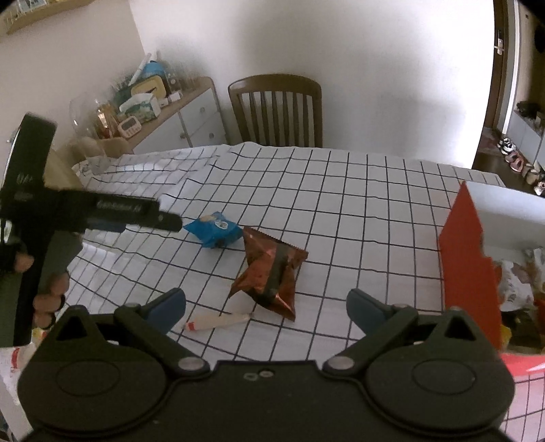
Distance, the spot at 264,31 to the red-and-white box at pixel 470,272? In mm, please. -> Measured in 3D, the distance from the spot at 264,31 to the red-and-white box at pixel 470,272 is 1075 millimeters.
Is the blue snack packet nearer than 200 millimeters to the camera or not? -> Nope
From the camera's point of view, is the spot at 170,43 more than 400 millimeters away? -> Yep
Find the brown-red foil packet. Give the pixel, then the depth in mm. -> 271,274, 266 millimeters
I need to know if the wooden chair at pixel 278,109 is closer than 1700 millimeters to the camera. -> Yep
